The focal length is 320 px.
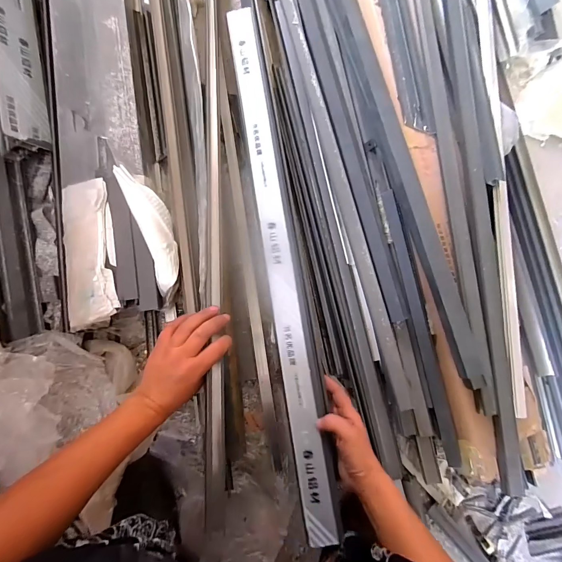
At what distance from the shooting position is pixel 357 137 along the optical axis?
585 millimetres

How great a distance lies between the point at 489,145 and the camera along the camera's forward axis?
0.562 m

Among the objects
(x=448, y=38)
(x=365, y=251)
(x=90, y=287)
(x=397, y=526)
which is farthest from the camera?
(x=448, y=38)

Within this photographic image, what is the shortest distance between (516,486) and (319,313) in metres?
0.402

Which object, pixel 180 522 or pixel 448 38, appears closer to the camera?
pixel 180 522

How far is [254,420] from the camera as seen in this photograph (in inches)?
21.58

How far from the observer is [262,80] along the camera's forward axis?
1.823ft

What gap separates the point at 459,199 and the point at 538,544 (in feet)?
2.047

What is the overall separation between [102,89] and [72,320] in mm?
374

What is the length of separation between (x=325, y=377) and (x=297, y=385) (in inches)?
1.91

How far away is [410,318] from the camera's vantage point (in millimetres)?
545

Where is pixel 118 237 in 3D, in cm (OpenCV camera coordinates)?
(-24.8, -6.6, 48.8)

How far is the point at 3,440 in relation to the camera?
0.427 metres

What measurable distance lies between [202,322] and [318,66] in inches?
20.06

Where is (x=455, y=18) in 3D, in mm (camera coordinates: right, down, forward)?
(338, -508, 611)

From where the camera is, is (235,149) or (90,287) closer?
(90,287)

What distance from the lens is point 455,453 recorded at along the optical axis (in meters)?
0.520

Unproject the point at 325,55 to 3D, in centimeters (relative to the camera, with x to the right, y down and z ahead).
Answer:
(8.4, -41.8, 58.7)

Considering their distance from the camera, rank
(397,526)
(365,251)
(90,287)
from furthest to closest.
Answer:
(365,251) > (90,287) > (397,526)

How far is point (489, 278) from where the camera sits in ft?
1.767

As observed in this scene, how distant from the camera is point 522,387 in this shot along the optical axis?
0.518 meters

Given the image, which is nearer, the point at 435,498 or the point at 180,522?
the point at 180,522

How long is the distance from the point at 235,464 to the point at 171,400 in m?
0.199
